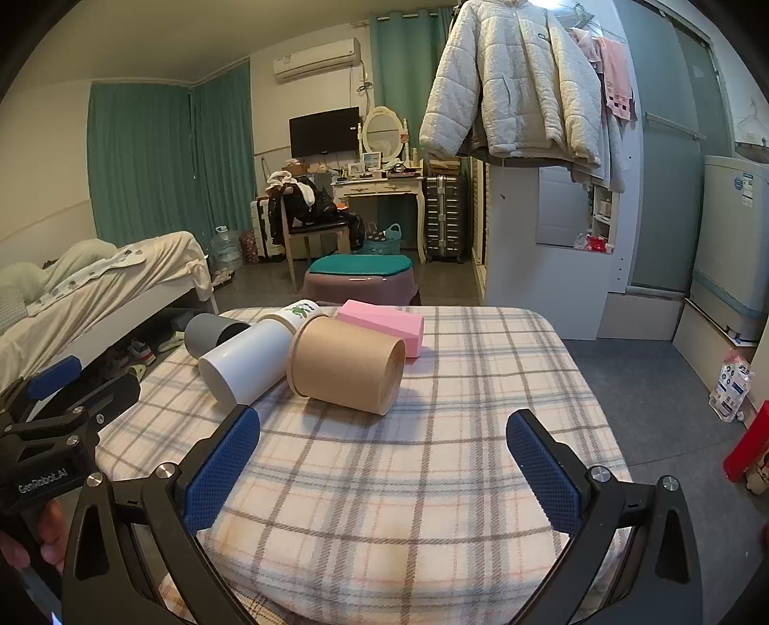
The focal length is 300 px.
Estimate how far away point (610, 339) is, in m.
1.23
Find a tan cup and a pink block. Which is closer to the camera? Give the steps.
Tan cup: at (340, 363), depth ≈ 24.7 cm
Pink block: at (385, 319), depth ≈ 33.8 cm
Comparison: 24.7 < 33.8
Closer: tan cup
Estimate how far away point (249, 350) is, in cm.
28.1
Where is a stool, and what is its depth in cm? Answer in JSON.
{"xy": [372, 279], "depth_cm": 77.7}
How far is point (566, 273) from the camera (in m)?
1.10
